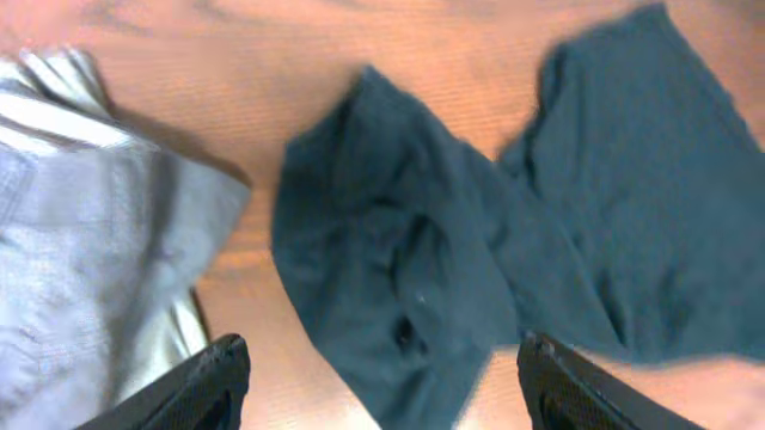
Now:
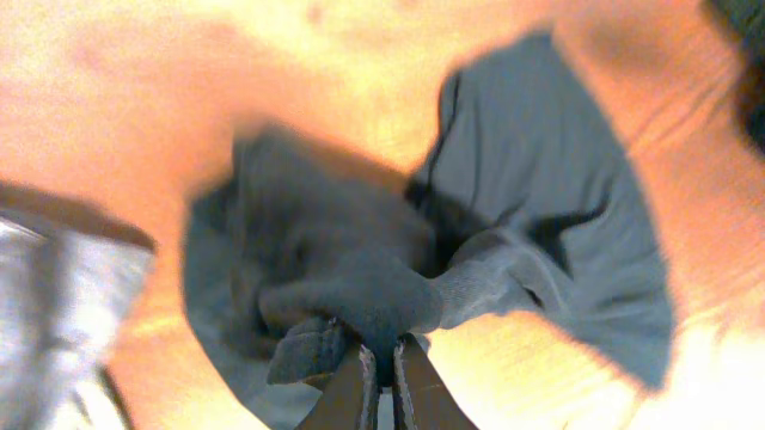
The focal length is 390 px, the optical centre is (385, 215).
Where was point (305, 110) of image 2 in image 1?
[402, 71]
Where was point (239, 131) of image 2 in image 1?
[337, 85]
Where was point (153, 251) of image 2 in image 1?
[249, 188]
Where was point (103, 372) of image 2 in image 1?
[192, 293]
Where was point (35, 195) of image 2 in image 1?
[151, 125]
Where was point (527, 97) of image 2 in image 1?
[637, 79]
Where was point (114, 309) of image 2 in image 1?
[211, 236]
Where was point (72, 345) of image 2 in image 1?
[172, 261]
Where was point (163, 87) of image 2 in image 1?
[270, 37]
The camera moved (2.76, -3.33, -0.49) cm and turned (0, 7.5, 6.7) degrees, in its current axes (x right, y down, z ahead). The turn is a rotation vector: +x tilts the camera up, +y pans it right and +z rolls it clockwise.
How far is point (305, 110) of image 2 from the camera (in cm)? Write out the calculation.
Match in image 1: (402, 71)
Lens distortion: small
Without the rotation = (402, 71) rotated by (0, -7.5, -6.7) degrees = (334, 72)
Parallax in y = 72 - 110 = -38 px
Pixels from centre = 72 - 215 = -143 px
Depth = (focal length * move down - pixels from centre * move ahead) / parallax = (390 * (-3.33) - (-143) * (-0.49)) / (-38) = (-1298.7 - 70.07) / (-38) = -1368.77 / (-38) = 36.0 cm
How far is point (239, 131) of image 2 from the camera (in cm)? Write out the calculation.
Match in image 1: (337, 85)
Lens distortion: small
Without the rotation = (337, 85) rotated by (0, -7.5, -6.7) degrees = (269, 91)
Parallax in y = 91 - 131 = -40 px
Pixels from centre = 91 - 215 = -124 px
Depth = (focal length * move down - pixels from centre * move ahead) / parallax = (390 * (-3.33) - (-124) * (-0.49)) / (-40) = (-1298.7 - 60.76) / (-40) = -1359.46 / (-40) = 34.0 cm
